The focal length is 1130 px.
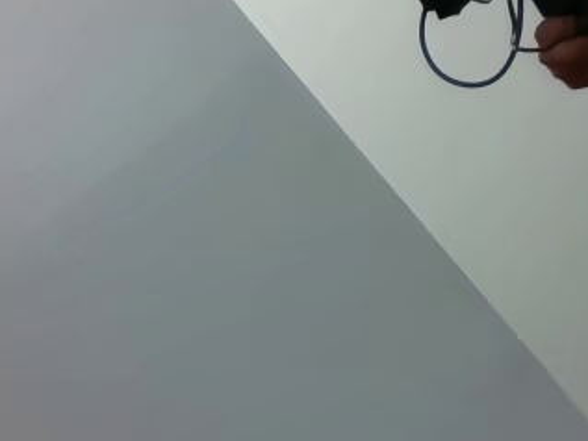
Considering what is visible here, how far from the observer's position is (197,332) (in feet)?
2.720

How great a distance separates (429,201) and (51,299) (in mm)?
1505

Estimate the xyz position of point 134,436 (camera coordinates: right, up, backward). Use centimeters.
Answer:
(-11.6, -15.8, -82.0)

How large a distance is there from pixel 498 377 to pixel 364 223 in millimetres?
144

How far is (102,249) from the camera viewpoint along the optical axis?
2.802 ft

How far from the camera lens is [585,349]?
2.106 m

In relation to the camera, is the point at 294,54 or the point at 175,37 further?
the point at 294,54

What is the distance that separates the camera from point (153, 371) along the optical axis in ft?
2.717

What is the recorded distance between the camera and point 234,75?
869 mm

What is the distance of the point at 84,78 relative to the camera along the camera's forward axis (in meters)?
0.885

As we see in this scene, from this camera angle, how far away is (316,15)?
8.328 ft

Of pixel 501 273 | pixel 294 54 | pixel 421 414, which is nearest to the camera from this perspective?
pixel 421 414

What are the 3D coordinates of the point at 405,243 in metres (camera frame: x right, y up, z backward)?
(0.080, -0.017, -0.822)

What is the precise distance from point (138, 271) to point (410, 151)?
60.31 inches

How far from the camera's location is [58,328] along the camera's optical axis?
84.7cm

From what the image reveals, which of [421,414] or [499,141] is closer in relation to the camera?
[421,414]

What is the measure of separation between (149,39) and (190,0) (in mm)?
45

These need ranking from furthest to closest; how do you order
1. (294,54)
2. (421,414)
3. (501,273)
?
(294,54), (501,273), (421,414)

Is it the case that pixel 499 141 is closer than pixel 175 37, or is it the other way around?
pixel 175 37

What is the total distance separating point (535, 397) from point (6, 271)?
0.403 m

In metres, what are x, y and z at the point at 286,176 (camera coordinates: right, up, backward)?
(-0.006, 0.033, -0.845)

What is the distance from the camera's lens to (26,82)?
893 mm

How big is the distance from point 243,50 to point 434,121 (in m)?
1.482
